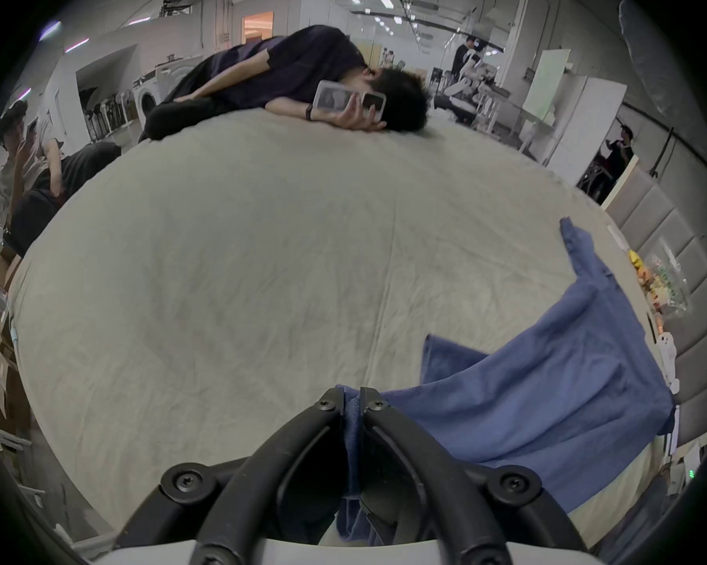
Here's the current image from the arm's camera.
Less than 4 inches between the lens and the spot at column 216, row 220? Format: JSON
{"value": false}
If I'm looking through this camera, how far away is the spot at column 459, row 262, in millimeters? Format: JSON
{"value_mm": 220}
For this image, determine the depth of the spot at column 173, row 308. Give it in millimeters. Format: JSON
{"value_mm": 155}
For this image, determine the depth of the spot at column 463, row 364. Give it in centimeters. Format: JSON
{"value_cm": 15.4}
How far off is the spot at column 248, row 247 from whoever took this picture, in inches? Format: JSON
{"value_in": 7.9}
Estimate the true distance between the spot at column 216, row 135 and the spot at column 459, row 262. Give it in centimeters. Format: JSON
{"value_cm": 55.2}
